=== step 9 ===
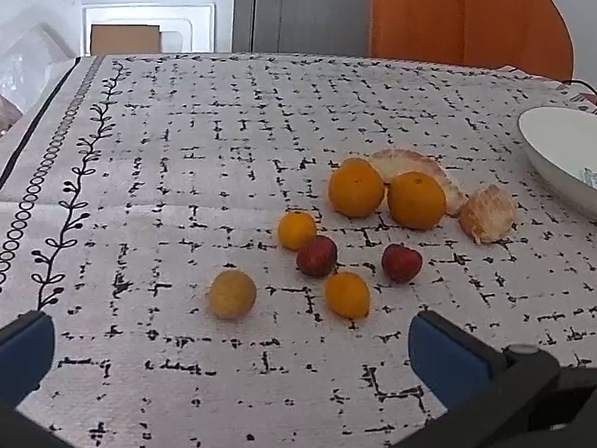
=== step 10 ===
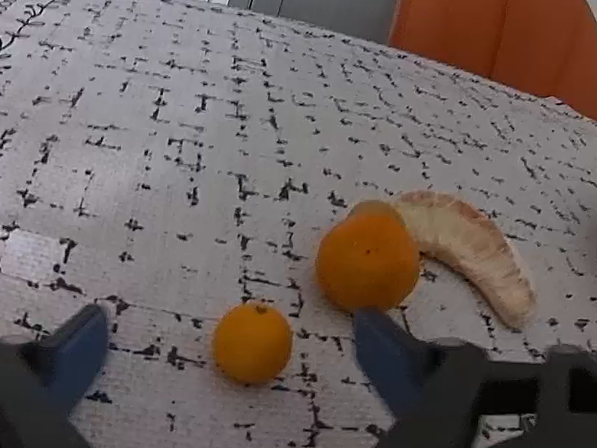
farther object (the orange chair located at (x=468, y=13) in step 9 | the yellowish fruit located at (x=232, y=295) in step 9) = The orange chair
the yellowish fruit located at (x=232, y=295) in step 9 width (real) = 0.025 m
